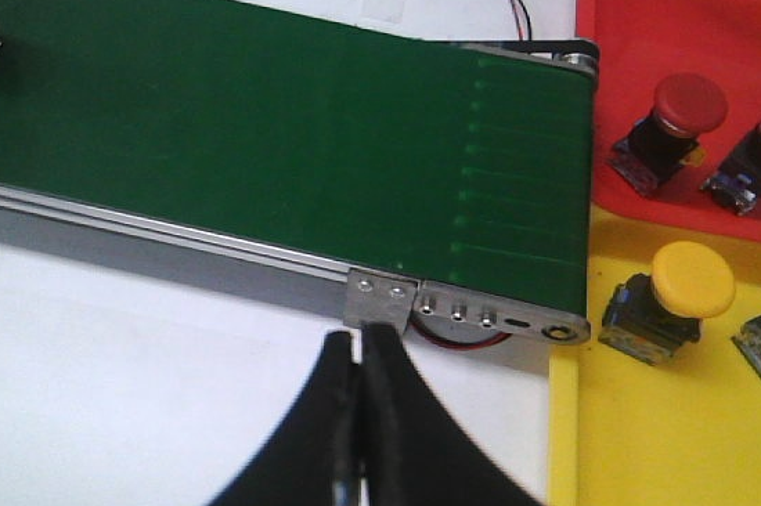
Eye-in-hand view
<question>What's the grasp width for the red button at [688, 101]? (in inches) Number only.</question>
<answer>1.4</answer>
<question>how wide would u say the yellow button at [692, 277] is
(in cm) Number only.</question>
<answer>3.6</answer>
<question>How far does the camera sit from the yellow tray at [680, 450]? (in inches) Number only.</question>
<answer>13.7</answer>
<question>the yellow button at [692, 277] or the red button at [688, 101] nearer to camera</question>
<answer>yellow button</answer>
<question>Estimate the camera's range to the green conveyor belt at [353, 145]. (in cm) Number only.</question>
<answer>34.9</answer>
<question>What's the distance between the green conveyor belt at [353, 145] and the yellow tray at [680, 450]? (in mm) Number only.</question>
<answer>225</answer>
